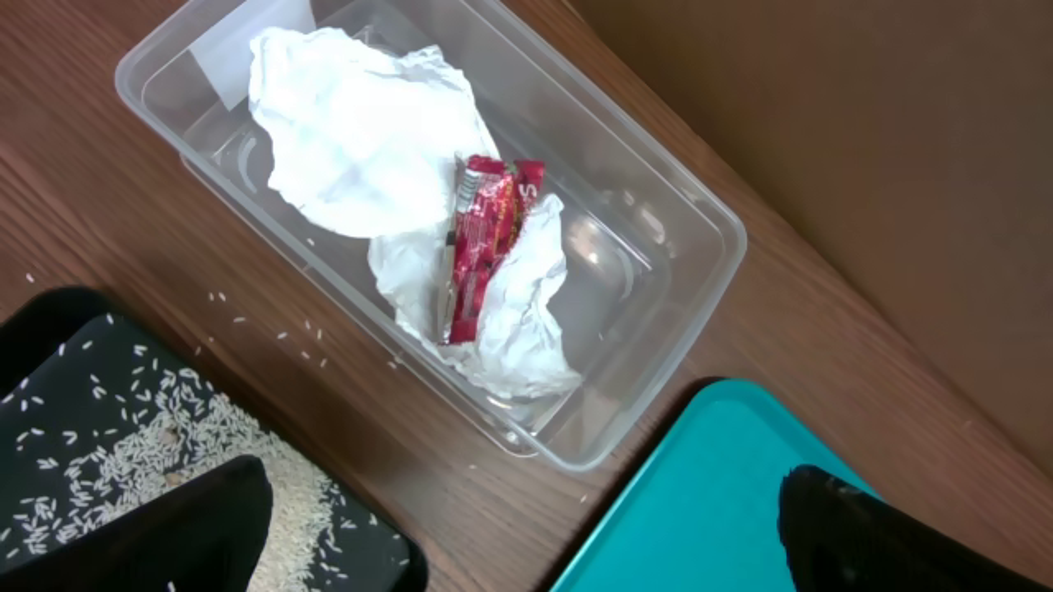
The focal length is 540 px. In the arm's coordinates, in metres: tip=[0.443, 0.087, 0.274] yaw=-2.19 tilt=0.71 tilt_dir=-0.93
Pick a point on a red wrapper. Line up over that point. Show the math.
Red wrapper: at (499, 186)
Going straight down, the gripper lands at: (420, 429)
Gap right in the picture ≈ 0.042 m
Gap up in the picture ≈ 0.162 m
Picture right, in the arm's axes = (cos(yaw), sin(yaw)) = (cos(-2.19), sin(-2.19)) = (-0.580, -0.814)
Picture up, in the arm's axes = (-sin(yaw), cos(yaw)) = (0.814, -0.580)
Move = gap right × picture right + gap up × picture up = 0.042 × (-0.580, -0.814) + 0.162 × (0.814, -0.580) = (0.108, -0.128) m
Target = tip + move = (0.443, 0.087) + (0.108, -0.128) = (0.551, -0.041) m
Distance to move = √(0.108² + (-0.128)²) = 0.167 m
Lined up to begin with (within 0.02 m)? 0.167 ≥ 0.02, so no
